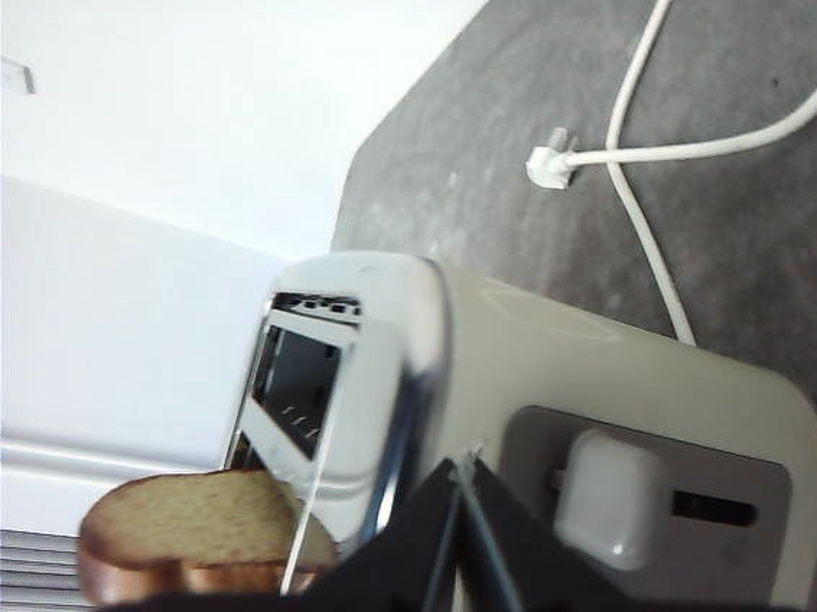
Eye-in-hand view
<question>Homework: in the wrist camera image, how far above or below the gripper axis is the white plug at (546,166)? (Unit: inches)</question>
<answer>up 0.9 inches</answer>
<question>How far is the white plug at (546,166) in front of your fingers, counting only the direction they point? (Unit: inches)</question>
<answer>14.2 inches</answer>
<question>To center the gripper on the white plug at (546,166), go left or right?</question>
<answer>right</answer>
